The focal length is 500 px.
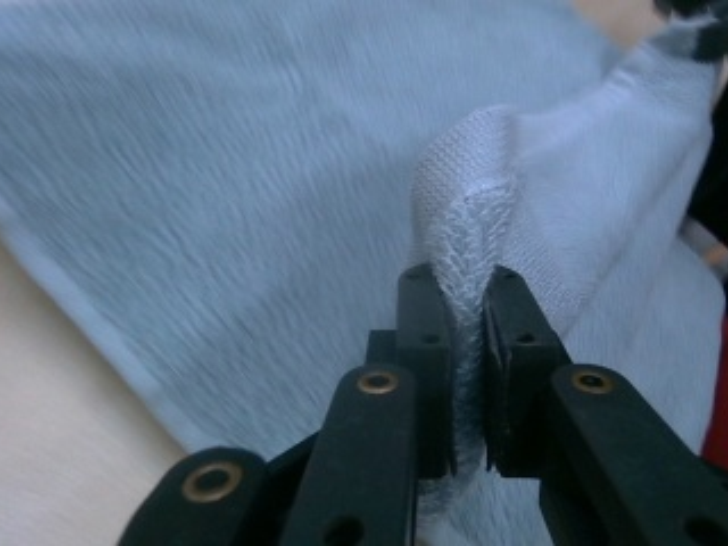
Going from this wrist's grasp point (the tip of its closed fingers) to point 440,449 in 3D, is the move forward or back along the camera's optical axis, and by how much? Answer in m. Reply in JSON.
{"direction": "back", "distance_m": 0.036}

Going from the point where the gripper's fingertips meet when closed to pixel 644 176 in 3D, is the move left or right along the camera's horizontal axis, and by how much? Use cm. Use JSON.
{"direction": "right", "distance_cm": 10.9}

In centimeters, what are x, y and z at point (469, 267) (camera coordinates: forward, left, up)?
(10.4, -2.3, 0.1)

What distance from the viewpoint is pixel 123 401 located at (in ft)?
0.451

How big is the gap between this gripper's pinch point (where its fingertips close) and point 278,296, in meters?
0.070

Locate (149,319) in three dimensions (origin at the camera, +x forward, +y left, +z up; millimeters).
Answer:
(148, 61, -13)

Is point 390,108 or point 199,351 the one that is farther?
point 390,108

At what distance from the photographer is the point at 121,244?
6.21 inches

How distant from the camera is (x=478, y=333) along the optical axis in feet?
0.318

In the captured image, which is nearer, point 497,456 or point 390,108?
point 497,456

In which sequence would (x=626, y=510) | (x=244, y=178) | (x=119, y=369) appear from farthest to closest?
(x=244, y=178) > (x=119, y=369) > (x=626, y=510)

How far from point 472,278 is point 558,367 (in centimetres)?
3.3

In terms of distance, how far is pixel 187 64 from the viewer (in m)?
0.198

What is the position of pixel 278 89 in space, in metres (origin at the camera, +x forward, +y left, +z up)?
(0.212, 0.035, 0.077)

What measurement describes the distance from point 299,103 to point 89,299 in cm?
11.4

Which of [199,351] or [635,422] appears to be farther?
[199,351]

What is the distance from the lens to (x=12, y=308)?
0.140m

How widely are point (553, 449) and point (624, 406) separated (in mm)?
13

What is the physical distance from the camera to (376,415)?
0.209 feet

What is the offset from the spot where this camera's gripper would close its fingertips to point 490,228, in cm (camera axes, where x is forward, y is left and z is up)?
(0.1, -0.9, 1.8)

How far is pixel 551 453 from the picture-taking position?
6.9 cm

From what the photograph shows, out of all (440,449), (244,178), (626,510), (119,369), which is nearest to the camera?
(626,510)

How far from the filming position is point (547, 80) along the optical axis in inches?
11.62

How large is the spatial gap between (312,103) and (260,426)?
13.7 cm

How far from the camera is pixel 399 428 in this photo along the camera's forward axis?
0.061 meters

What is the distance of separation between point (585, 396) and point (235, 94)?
18.2 centimetres

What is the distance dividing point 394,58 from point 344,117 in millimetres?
62
